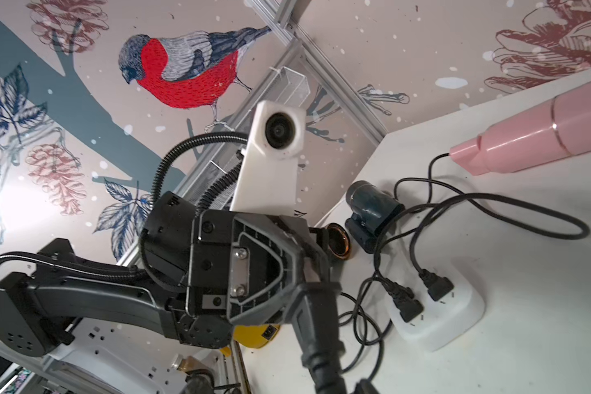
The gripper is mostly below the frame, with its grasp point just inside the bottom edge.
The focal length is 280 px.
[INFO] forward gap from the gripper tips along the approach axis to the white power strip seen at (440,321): 17.7 centimetres
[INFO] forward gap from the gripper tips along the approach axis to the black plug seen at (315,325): 1.2 centimetres
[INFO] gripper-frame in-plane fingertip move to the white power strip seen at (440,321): 18.1 centimetres to the right, 13.1 centimetres down
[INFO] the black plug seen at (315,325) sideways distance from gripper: 1.3 centimetres to the right
